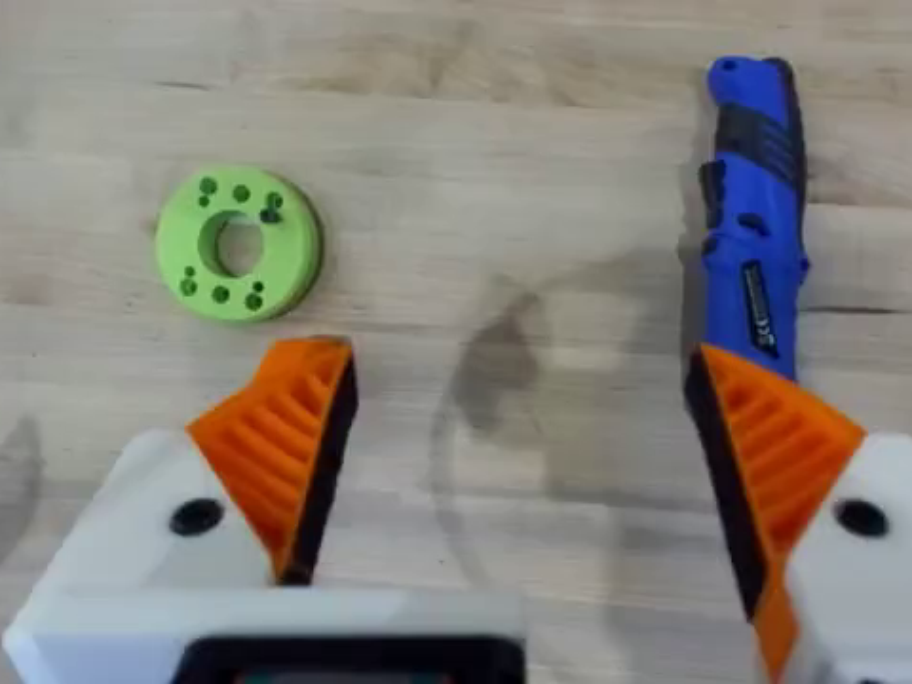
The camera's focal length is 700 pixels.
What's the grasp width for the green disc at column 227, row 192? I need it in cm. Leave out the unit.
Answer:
9.1
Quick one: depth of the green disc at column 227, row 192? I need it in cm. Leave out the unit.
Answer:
38.6
